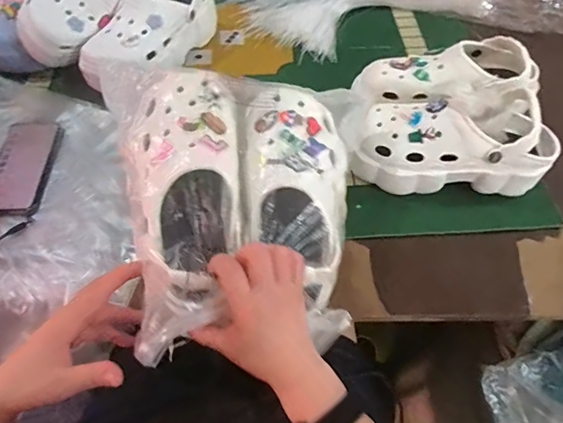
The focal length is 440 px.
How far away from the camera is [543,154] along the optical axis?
566mm

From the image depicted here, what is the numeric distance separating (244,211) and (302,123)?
119 mm

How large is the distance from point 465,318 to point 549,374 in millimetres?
147

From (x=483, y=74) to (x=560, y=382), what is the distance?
0.42 meters

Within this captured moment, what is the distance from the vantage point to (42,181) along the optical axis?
620 millimetres

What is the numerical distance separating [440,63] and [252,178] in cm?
36.5

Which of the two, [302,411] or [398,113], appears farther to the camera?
[398,113]

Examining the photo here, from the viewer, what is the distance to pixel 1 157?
633mm

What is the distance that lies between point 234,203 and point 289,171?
0.07 m

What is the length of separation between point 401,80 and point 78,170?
1.576 feet

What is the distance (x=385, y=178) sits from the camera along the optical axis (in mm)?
590

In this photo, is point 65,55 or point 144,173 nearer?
point 144,173

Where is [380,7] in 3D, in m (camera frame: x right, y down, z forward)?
(0.192, -0.397, 0.858)

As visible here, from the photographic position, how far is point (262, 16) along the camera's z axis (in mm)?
836

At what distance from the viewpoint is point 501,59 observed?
68.1 cm

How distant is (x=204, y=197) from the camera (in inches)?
16.41

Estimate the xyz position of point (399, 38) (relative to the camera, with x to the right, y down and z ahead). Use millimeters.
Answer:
(219, -322, 821)

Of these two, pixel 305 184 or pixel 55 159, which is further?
pixel 55 159

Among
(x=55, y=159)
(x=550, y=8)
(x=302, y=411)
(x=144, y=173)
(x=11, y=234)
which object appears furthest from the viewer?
(x=550, y=8)

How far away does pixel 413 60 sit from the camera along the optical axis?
0.65 meters

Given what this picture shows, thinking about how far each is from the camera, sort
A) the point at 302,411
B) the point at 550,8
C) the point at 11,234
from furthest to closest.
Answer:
the point at 550,8 > the point at 11,234 > the point at 302,411

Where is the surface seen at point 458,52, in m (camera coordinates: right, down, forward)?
(0.253, -0.227, 0.631)

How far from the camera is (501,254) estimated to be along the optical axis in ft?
1.84
